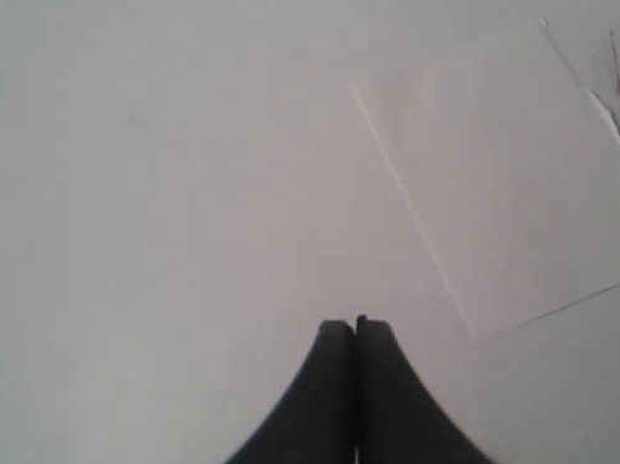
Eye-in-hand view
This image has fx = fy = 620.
Work out how far the white paper is from the camera's viewpoint. (Unit: millimetres) By my estimate, the white paper is 277 mm from the camera.
The white paper — how wide is it in reality (millimetres)? The real width of the white paper is roughly 104 mm.
